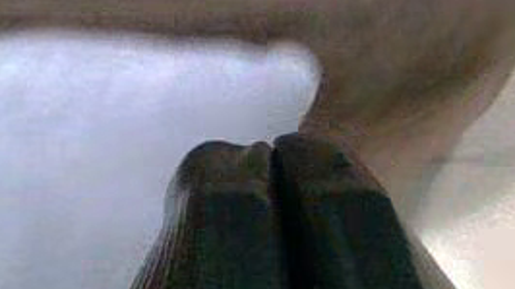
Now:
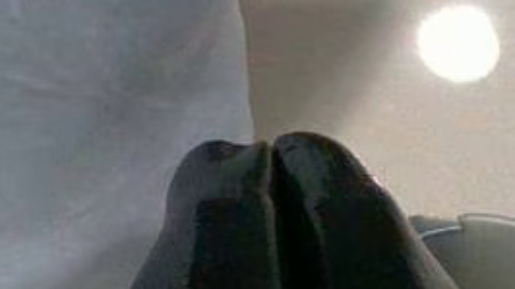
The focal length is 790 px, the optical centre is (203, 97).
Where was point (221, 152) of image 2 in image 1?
on the gripper
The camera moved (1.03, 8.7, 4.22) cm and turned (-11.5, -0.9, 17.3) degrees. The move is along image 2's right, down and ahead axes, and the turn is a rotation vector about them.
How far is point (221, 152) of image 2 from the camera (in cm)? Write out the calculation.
Match in image 1: it moves with the camera, so can't triangulate
Estimated depth ≈ 9.5 cm
